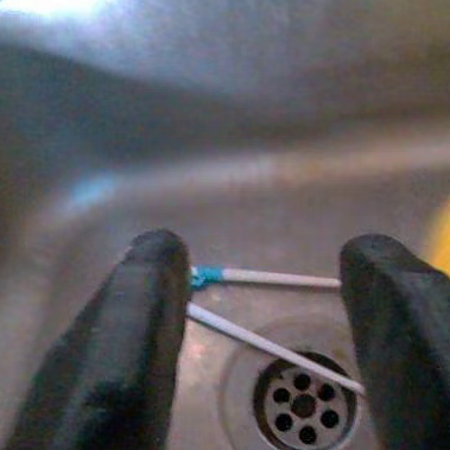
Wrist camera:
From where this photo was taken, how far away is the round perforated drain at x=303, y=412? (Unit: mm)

234

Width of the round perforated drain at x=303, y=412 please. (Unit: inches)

1.9

